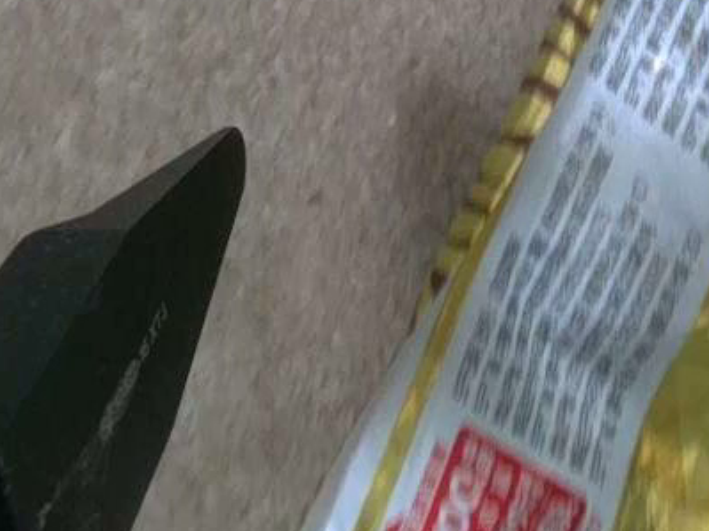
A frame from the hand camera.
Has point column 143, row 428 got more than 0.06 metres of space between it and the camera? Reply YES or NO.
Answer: YES.
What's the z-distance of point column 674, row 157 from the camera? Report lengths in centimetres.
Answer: Approximately 13.9 centimetres.
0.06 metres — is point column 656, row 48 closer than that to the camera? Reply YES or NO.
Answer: NO.
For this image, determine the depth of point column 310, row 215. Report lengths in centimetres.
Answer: Approximately 17.4 centimetres.
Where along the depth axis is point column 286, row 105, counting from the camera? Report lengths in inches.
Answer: Approximately 7.0 inches.
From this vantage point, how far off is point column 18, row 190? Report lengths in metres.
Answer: Approximately 0.199 metres.
